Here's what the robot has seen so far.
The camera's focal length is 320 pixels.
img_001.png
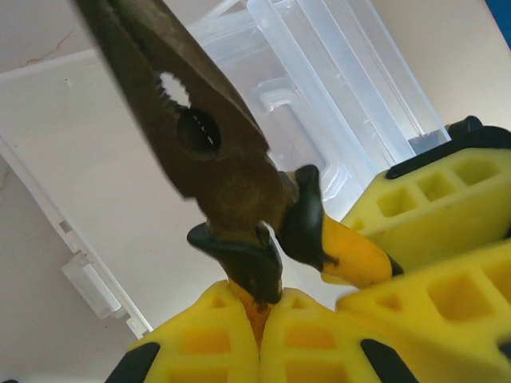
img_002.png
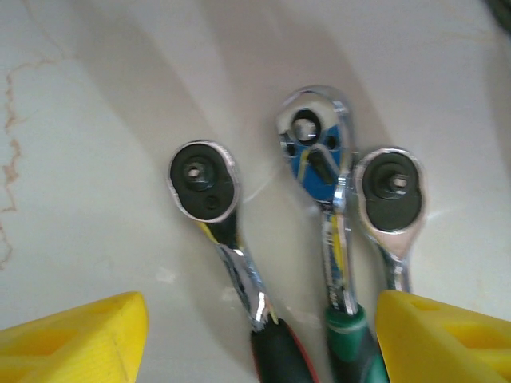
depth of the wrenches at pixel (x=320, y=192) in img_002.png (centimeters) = 11.8
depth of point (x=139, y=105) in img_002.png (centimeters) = 12.9
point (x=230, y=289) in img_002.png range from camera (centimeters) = 13.9
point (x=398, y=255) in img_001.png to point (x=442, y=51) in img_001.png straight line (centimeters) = 55.4
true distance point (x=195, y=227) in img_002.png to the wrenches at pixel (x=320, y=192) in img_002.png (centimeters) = 5.5
